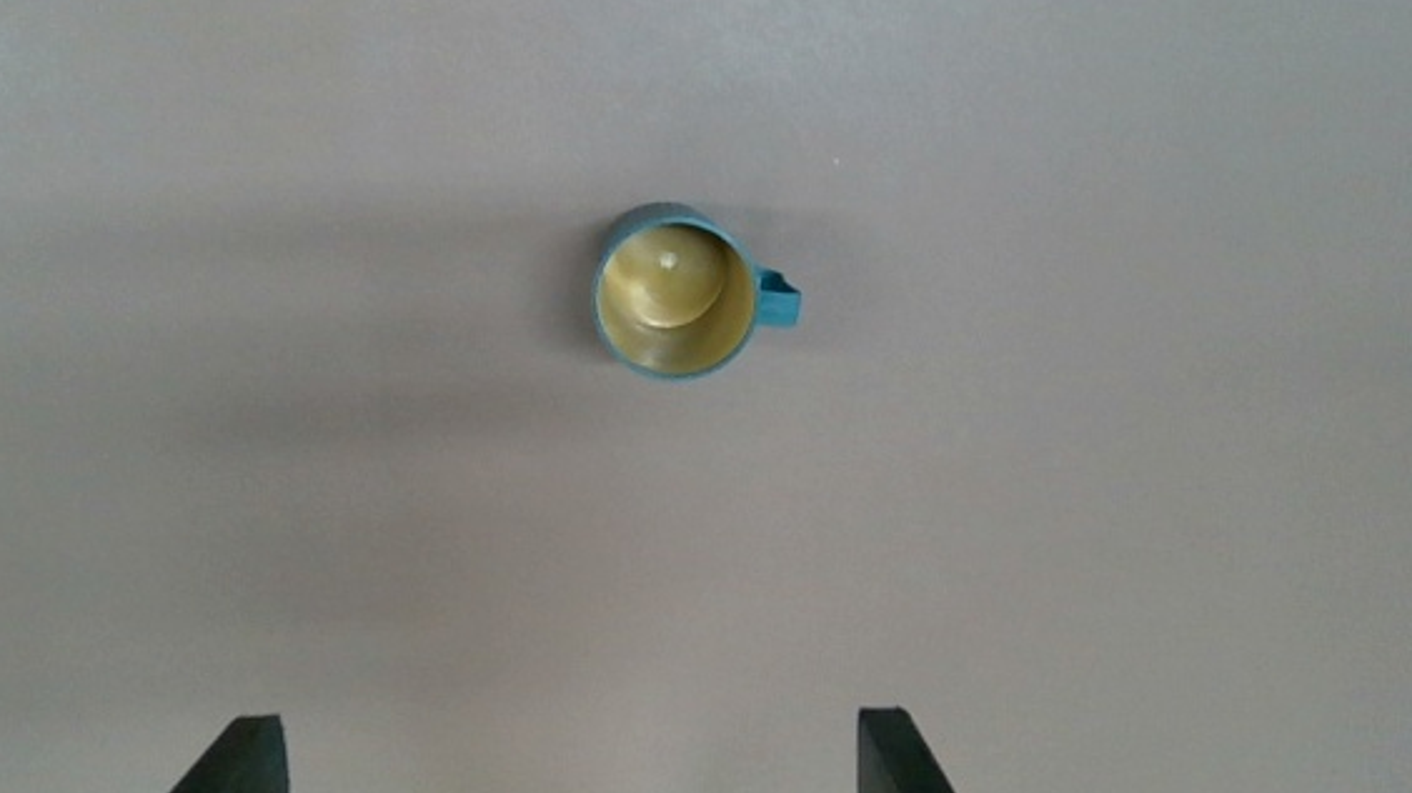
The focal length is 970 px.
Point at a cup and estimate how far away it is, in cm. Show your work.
Pixel: (684, 296)
Opposite edges: (631, 365), (733, 238)
Apparent span = √((733 - 631)² + (365 - 238)²) = 163 px
True span ≈ 9.2 cm
Depth = focal length × true span / apparent span = 970 × 9.2 / 163 = 54.7 cm
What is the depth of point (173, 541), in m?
0.610
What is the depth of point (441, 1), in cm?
52.4
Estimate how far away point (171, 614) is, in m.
0.624
